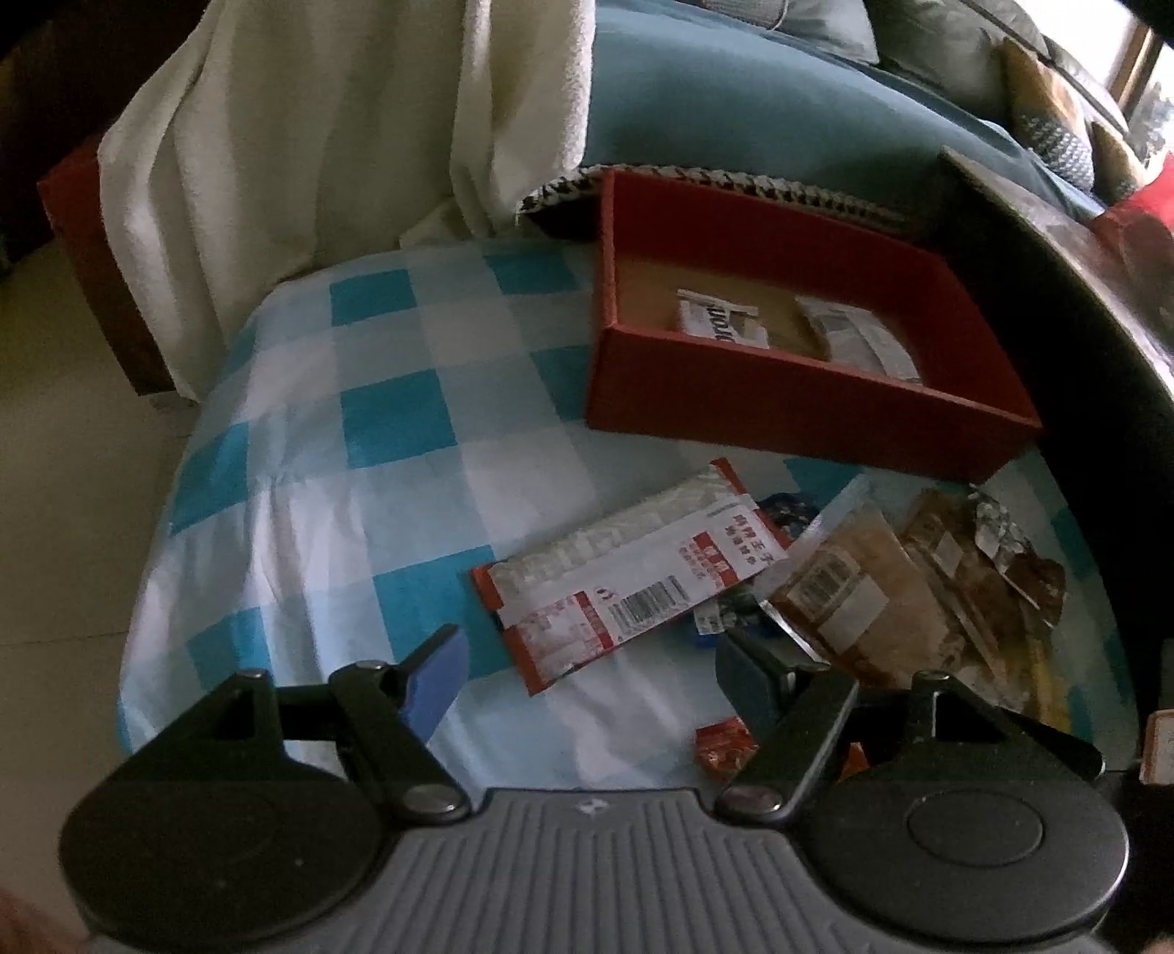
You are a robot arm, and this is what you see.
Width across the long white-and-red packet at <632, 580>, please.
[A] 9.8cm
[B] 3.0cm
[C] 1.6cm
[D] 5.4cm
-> D
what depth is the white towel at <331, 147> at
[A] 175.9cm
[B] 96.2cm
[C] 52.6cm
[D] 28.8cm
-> D
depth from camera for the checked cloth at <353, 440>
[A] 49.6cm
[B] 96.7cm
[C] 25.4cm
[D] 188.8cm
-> C
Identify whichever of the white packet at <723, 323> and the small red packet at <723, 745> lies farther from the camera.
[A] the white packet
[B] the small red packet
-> A
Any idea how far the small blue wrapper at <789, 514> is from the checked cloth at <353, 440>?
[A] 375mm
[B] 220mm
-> B
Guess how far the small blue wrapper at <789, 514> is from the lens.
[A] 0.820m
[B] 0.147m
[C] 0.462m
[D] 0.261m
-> D
